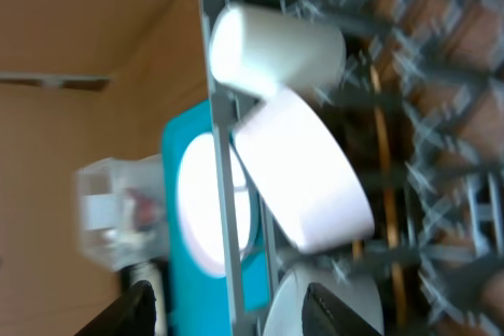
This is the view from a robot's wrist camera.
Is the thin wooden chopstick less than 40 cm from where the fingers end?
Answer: yes
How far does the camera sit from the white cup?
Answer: 24.6 cm
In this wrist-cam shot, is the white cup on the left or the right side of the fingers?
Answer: right
